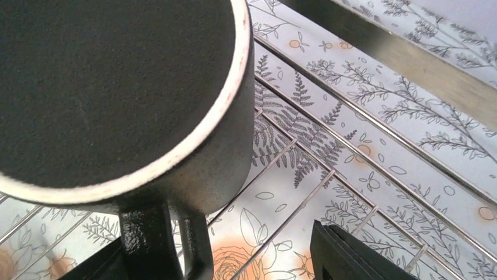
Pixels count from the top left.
TCP to the back wall rail near 404,55 along tool axis: 2.4cm
gripper-frame in-plane fingertip move to the back wall rail near 404,55: right: 5.5cm / up: 6.0cm
jaw tip to the black mug near 87,80 distance: 6.9cm
